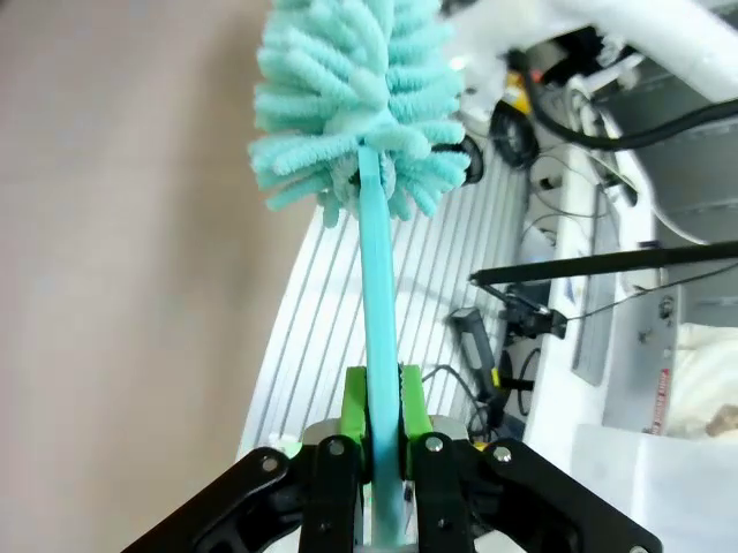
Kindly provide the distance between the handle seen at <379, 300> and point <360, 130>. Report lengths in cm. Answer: Approximately 5.9 cm
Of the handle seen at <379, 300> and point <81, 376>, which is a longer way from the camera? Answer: Point <81, 376>
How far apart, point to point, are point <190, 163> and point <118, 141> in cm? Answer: Approximately 6.9 cm
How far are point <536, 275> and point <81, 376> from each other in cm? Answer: Approximately 50.8 cm
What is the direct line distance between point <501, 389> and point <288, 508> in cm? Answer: Approximately 69.5 cm
